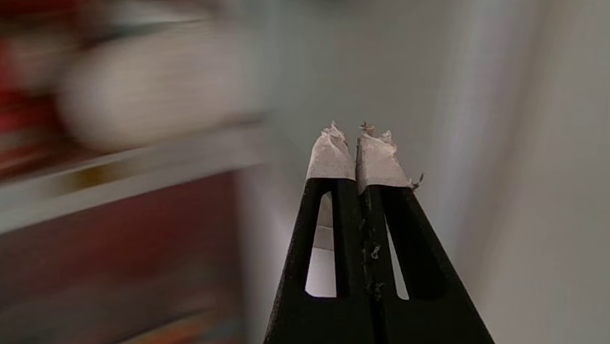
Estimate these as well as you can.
What's the distance to the point at (123, 36) from the camera position?
approximately 0.745 meters
Depth comparison between the point at (188, 73) and the point at (221, 310): which is farther?
the point at (221, 310)
Tell me the distance from the viewpoint to the point at (130, 128).
approximately 0.794 meters
Range to the point at (102, 118)?
approximately 0.764 meters
Estimate how far from the lens the point at (126, 211) is.
approximately 0.820 meters
Determine whether the point at (212, 94) is positioned at a distance of less than 0.6 meters from the camera. Yes or no?
no
